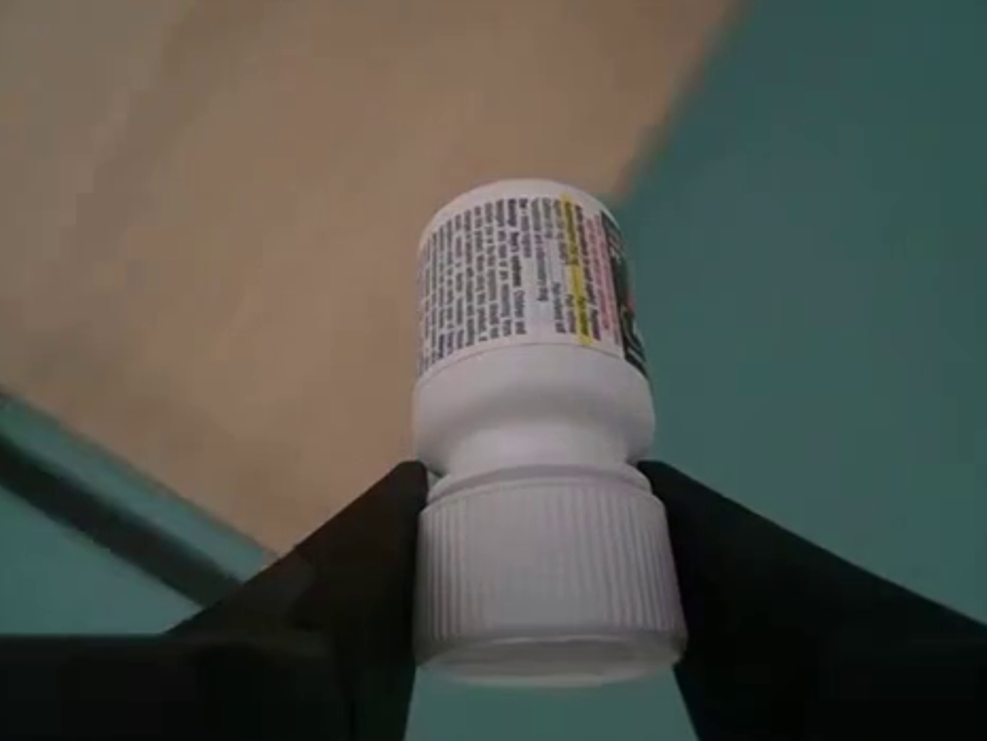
Planning a pinch grasp on the white medicine bottle: how wide is it?
A) 2.1 centimeters
B) 3.3 centimeters
B)
What is the length of the white medicine bottle at its widest or tallest, whichever is longer?
A) 7.2 centimeters
B) 5.1 centimeters
C) 10.1 centimeters
A)
